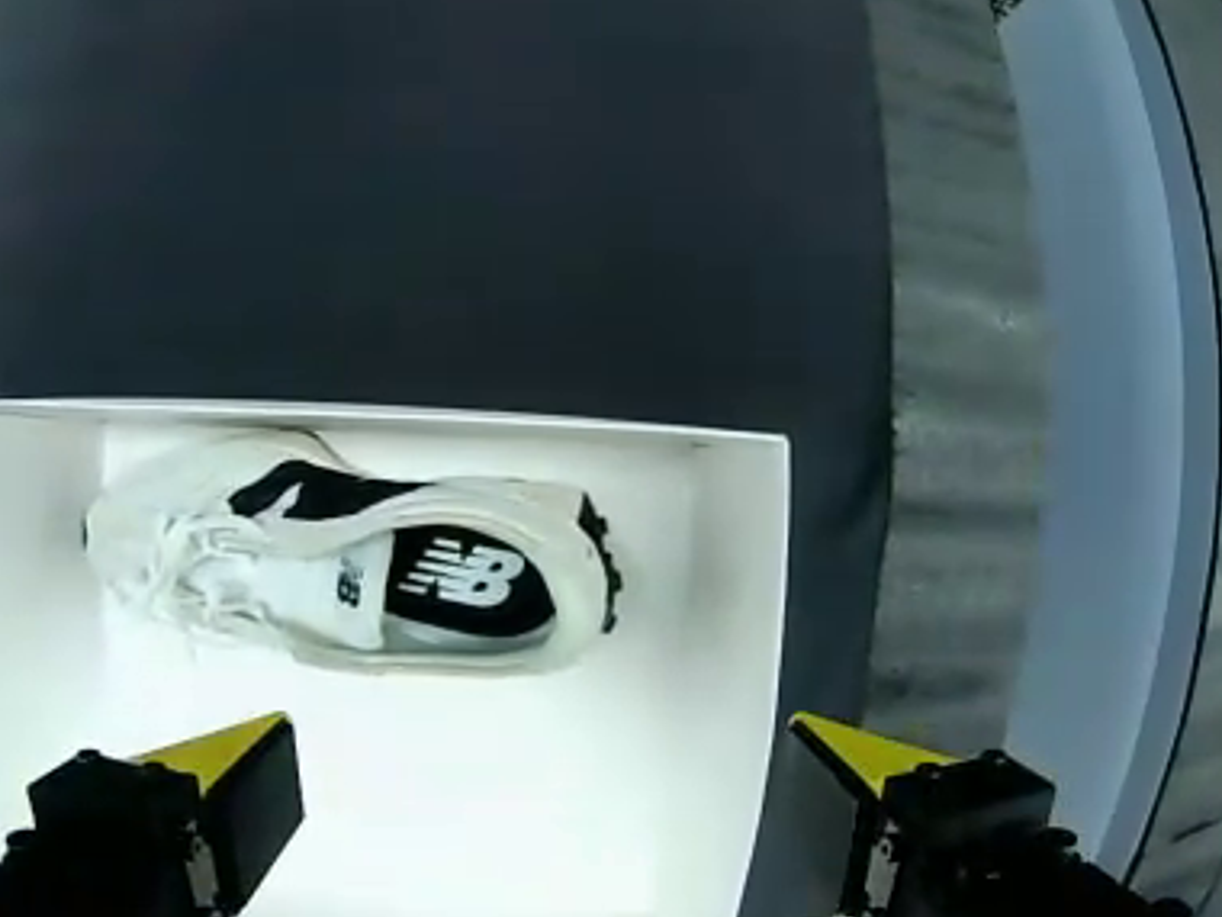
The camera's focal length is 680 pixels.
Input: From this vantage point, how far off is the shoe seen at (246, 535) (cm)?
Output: roughly 28.7 centimeters
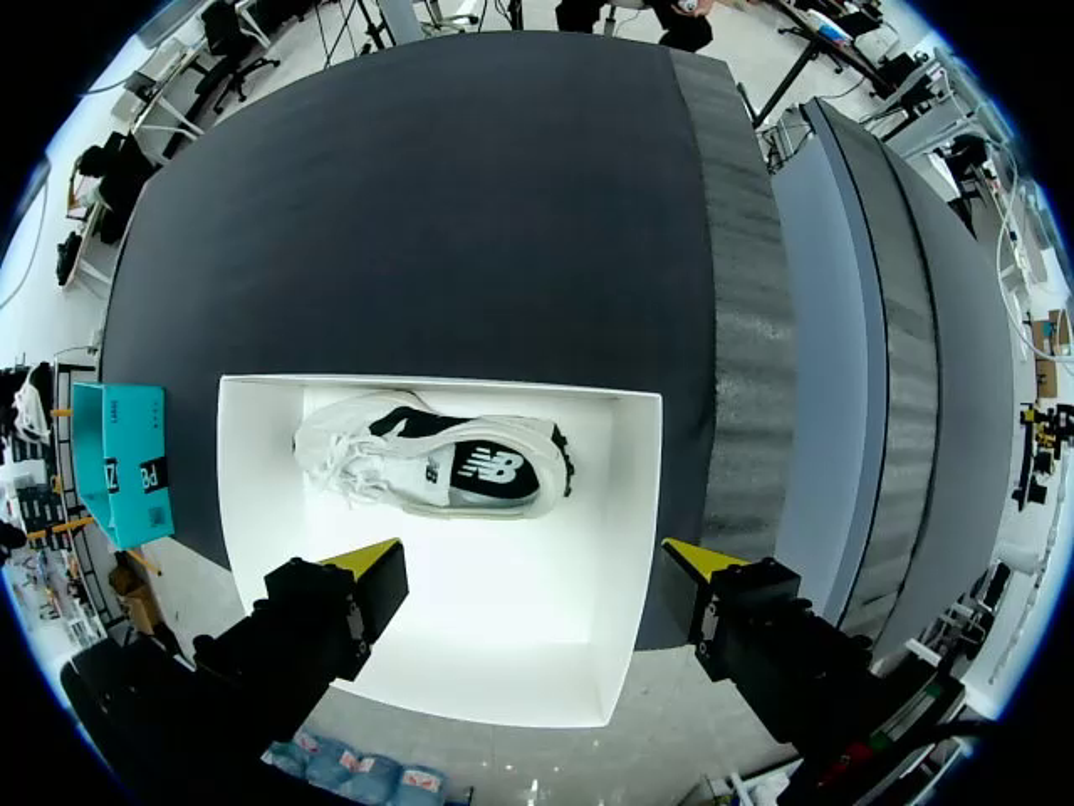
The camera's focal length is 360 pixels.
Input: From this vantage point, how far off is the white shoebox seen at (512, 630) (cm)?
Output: roughly 36.6 centimeters
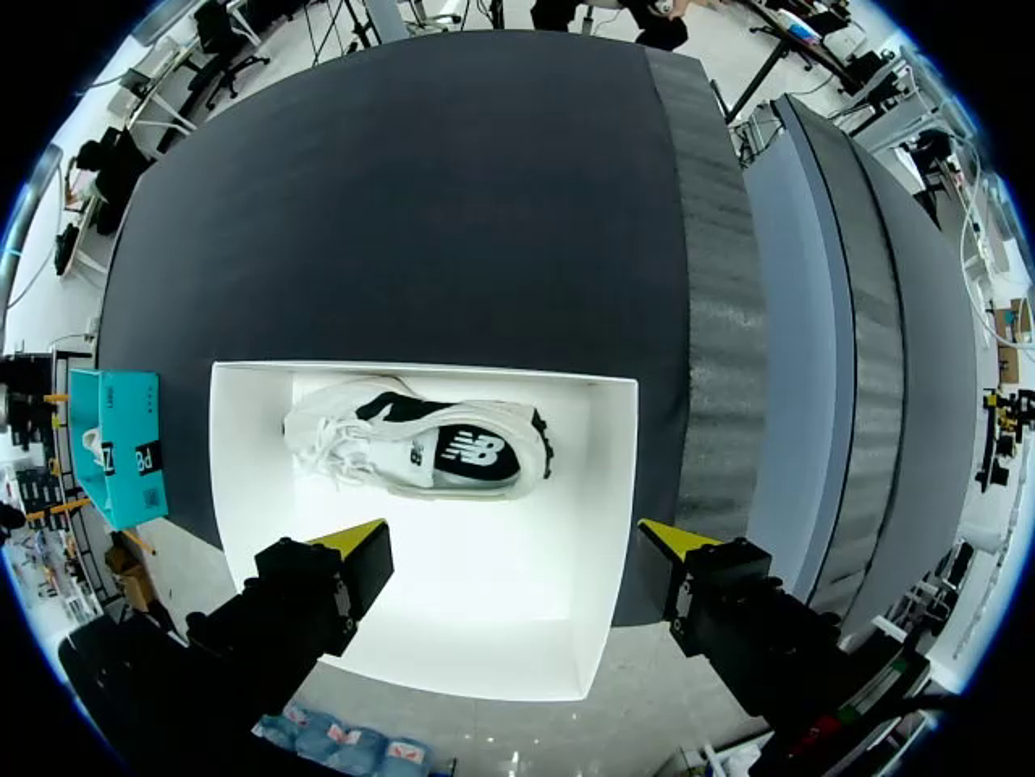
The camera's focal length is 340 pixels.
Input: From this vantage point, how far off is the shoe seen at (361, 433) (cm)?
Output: roughly 28.9 centimeters
